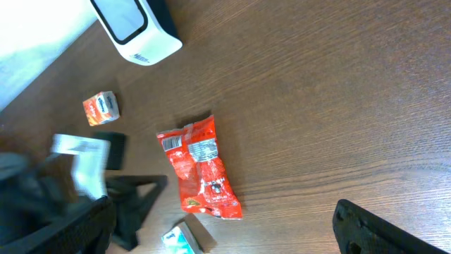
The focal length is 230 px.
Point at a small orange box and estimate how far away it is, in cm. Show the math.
Location: (101, 104)
Edge pixels: (97, 94), (105, 122)
Size in pixels = sqrt((105 - 97)^2 + (122 - 94)^2) = 29 px
True size: about 5.7 cm
Distance from the camera = focal length * true size / size in pixels = 230 * 5.7 / 29 = 45.2 cm
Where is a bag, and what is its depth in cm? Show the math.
Location: (188, 143)
Edge pixels: (185, 126), (211, 214)
Size in pixels = sqrt((211 - 185)^2 + (214 - 126)^2) = 92 px
True size: about 15.0 cm
Distance from the camera = focal length * true size / size in pixels = 230 * 15.0 / 92 = 37.5 cm
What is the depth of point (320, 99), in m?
0.292
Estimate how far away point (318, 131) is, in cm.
30.0
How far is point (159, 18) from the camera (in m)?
0.329
